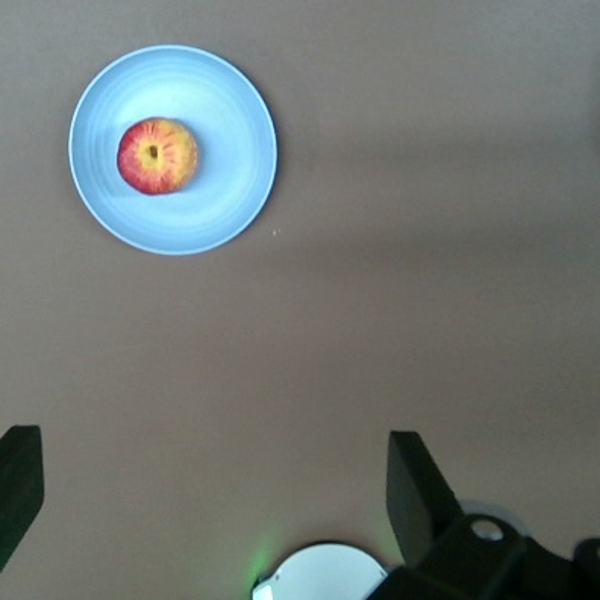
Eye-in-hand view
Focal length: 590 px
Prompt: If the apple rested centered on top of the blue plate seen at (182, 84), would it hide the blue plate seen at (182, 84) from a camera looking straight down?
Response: no

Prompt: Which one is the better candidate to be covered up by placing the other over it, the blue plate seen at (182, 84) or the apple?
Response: the apple

